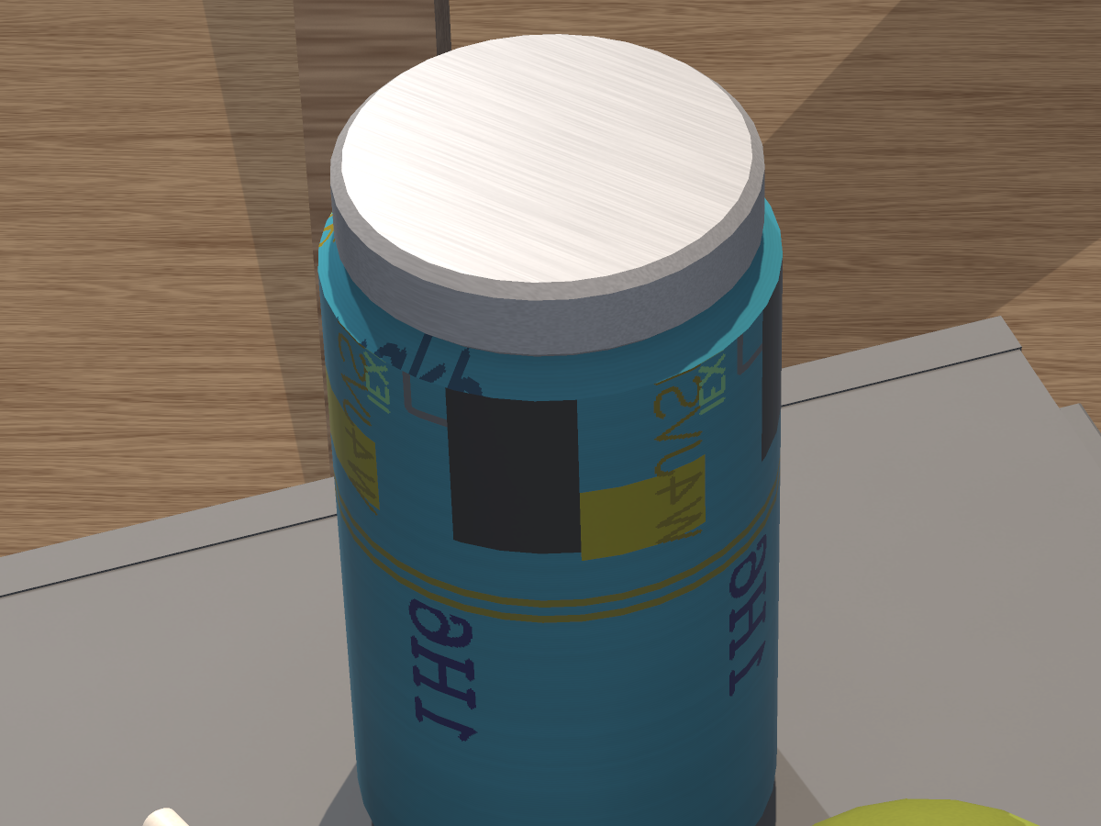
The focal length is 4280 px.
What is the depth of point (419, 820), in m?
0.753
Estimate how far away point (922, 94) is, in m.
3.160
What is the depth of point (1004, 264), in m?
3.005
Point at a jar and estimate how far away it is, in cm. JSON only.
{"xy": [556, 440], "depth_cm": 68.3}
